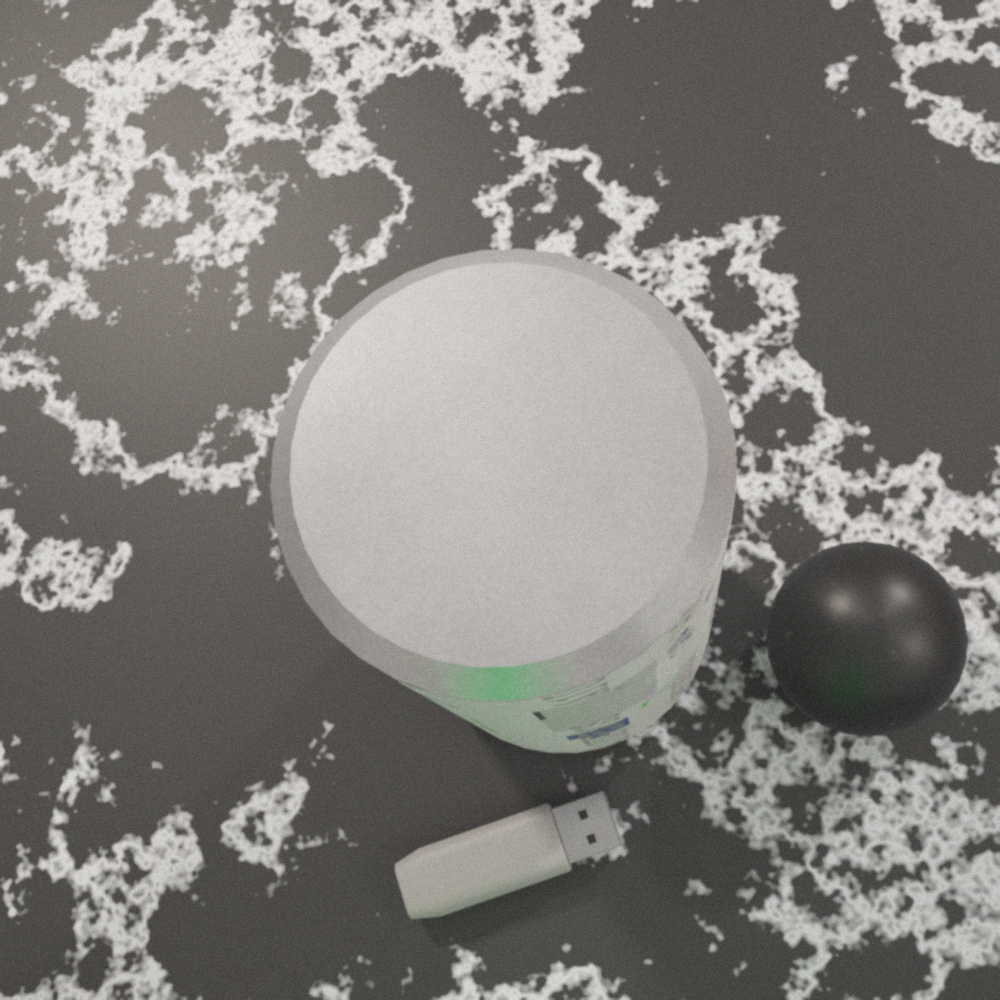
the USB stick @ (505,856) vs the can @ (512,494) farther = The USB stick.
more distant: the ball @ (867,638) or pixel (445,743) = Pixel (445,743).
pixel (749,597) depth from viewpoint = 289mm.
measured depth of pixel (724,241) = 311mm.
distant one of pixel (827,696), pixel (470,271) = Pixel (827,696).
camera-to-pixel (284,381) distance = 317mm.
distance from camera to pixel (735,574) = 291mm.
